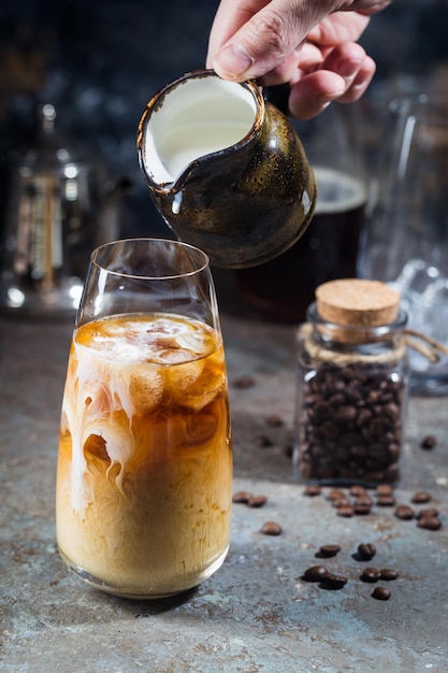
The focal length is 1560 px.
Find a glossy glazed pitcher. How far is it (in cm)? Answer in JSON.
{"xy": [226, 169], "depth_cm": 58.6}
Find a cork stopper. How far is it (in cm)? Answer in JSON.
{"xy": [357, 304], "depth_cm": 71.5}
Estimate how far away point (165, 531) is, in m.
0.616
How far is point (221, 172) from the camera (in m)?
0.586
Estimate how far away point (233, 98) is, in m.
0.615
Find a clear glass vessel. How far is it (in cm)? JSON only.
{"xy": [146, 426], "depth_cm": 60.2}
